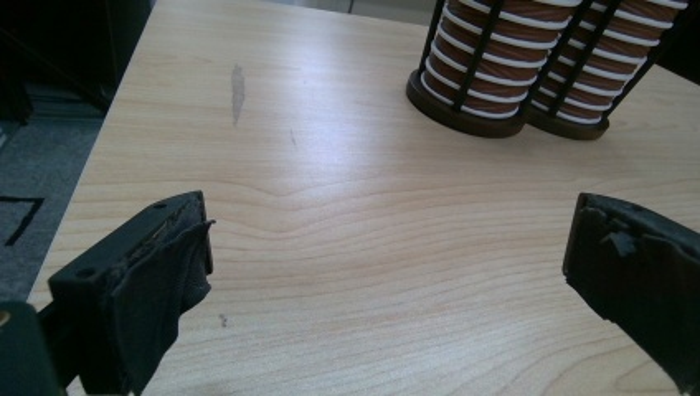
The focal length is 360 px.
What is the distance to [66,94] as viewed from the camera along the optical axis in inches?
51.03

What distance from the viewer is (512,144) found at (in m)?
0.285

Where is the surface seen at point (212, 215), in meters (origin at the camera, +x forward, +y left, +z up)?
(0.166, 0.064, -0.008)

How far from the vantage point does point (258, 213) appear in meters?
0.172

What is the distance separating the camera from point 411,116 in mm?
285

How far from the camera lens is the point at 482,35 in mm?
243

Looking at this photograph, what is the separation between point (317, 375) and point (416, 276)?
6.4 centimetres

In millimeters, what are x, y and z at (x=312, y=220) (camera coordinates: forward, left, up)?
(177, 18, -11)

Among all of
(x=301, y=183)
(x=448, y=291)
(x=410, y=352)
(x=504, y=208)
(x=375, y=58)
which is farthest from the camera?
(x=375, y=58)

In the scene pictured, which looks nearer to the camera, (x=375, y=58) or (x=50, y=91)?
(x=375, y=58)

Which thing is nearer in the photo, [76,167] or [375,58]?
[375,58]

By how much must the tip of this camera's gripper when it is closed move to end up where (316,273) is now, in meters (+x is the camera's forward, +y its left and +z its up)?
(0.040, 0.024, -0.025)

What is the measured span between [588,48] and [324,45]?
9.21 inches

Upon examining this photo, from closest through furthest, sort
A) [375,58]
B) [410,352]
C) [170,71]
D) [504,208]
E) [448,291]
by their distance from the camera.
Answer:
[410,352]
[448,291]
[504,208]
[170,71]
[375,58]

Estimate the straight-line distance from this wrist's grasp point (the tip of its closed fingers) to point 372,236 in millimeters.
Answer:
64

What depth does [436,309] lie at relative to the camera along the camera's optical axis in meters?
0.152

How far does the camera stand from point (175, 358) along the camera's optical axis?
11.7cm

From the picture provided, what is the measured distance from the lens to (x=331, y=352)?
0.423 feet

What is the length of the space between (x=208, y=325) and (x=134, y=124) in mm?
138

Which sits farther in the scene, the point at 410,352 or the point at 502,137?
the point at 502,137

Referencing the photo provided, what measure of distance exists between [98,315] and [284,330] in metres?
0.083

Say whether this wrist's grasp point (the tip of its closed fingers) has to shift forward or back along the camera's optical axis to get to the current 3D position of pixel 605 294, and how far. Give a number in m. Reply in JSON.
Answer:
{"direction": "back", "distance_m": 0.033}

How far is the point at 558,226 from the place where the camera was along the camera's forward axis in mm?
214

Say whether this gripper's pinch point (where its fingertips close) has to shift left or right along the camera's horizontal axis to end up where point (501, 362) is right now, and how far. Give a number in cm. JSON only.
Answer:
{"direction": "right", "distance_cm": 4.9}

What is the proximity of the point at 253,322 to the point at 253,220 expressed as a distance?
0.172 feet

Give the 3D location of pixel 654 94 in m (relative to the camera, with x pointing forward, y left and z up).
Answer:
(0.491, -0.421, 0.143)

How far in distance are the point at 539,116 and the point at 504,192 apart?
130mm
